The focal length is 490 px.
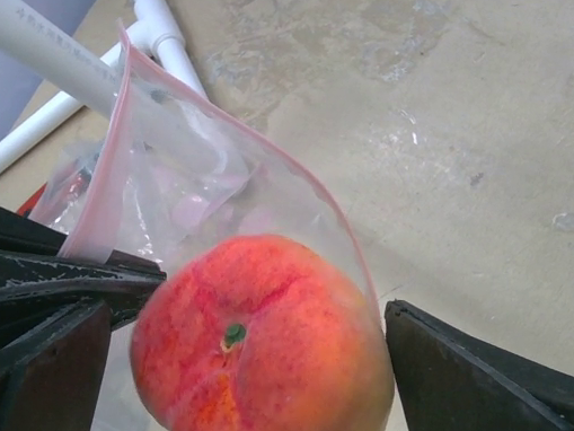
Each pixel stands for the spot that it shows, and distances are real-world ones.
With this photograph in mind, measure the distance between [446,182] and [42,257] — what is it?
277 mm

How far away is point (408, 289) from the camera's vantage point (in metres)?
0.331

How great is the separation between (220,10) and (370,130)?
8.29 inches

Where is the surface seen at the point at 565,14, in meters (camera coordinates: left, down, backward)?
(-0.189, -0.137, -0.347)

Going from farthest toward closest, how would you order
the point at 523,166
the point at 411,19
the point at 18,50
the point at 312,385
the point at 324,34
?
the point at 324,34, the point at 411,19, the point at 523,166, the point at 18,50, the point at 312,385

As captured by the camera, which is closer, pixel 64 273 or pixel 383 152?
pixel 64 273

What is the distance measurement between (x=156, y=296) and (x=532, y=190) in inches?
10.43

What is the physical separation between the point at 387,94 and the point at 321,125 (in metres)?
0.055

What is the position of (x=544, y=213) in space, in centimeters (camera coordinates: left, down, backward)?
(-15.9, -0.1, -31.4)

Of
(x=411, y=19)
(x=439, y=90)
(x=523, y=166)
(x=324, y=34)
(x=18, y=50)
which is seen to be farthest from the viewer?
(x=324, y=34)

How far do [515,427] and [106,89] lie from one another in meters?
0.248

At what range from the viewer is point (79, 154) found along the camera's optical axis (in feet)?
1.586

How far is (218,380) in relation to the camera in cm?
12.6

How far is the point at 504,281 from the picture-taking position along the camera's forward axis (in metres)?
0.311

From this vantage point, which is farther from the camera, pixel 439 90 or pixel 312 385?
pixel 439 90

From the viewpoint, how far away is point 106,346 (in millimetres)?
139

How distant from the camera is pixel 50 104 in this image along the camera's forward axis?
19.55 inches

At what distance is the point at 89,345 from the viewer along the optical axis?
0.124m

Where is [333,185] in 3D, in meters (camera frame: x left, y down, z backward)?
(-0.034, -0.022, -0.376)

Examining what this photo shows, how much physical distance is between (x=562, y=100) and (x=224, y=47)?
282 millimetres

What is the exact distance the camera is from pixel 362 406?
0.400ft

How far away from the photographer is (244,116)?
42.5cm
